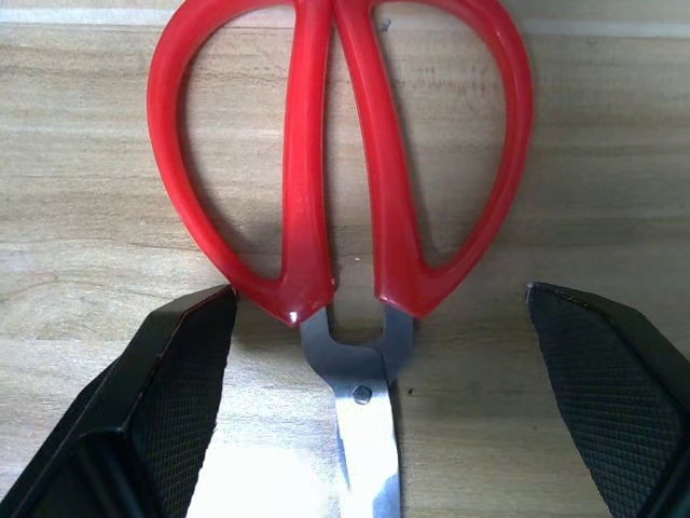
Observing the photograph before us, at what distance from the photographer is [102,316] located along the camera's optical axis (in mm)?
107

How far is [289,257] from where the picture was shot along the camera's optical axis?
100mm

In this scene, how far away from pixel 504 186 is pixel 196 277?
79 millimetres

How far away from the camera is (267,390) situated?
0.106 metres

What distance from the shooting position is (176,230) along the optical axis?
0.107 meters

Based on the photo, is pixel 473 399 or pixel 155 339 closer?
pixel 155 339

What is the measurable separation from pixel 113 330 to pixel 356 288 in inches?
2.46

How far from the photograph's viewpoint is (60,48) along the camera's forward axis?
0.360ft

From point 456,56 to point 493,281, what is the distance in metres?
0.058

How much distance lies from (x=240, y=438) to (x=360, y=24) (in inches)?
4.12

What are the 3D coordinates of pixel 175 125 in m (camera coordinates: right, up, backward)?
(-0.041, 0.033, -0.104)

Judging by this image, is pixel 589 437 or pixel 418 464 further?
pixel 418 464

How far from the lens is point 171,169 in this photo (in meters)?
0.102

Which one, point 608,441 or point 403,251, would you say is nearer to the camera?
point 608,441

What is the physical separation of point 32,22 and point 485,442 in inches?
6.24

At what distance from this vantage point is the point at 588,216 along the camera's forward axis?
105mm

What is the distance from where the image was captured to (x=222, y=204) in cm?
10.7

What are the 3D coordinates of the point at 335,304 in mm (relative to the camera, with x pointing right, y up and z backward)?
(-2, -11, -104)

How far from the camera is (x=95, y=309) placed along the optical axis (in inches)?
4.23

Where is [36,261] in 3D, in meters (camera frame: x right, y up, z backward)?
(-0.079, 0.000, -0.108)

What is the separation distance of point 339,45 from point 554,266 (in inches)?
3.02
